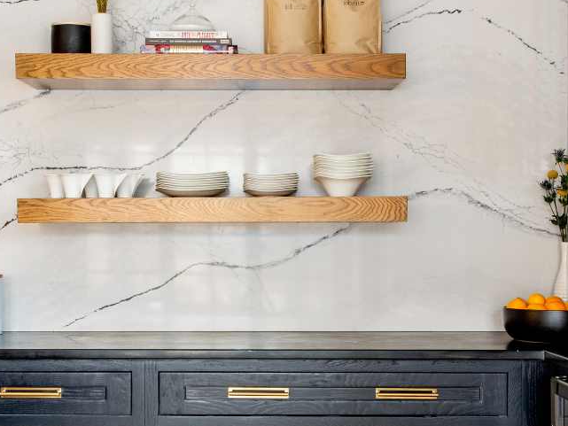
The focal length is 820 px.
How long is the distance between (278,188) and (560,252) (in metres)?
1.01

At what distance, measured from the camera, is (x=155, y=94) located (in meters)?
2.89

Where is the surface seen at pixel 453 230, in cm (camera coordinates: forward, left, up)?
(288, -59, -6)

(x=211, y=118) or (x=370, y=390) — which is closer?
(x=370, y=390)

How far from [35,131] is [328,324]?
1234 millimetres

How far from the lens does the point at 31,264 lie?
2887mm

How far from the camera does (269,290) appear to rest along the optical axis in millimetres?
2873

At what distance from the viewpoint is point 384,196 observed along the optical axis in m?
2.79

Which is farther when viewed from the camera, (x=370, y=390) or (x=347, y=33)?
(x=347, y=33)

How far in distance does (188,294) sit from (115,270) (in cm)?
27

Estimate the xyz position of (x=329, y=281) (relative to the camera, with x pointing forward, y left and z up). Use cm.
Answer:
(287, -16, -24)

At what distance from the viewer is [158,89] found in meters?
2.88

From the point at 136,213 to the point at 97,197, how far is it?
178mm

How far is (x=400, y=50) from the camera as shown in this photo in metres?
2.88

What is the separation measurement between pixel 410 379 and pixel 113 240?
1.17 meters

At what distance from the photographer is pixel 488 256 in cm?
287

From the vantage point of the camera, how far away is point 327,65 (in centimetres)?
266

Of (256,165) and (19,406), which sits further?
(256,165)

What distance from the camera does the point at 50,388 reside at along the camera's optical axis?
234cm

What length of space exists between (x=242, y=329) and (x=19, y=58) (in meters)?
1.18

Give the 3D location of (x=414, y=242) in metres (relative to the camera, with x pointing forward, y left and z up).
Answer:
(2.87, -0.46, -0.10)
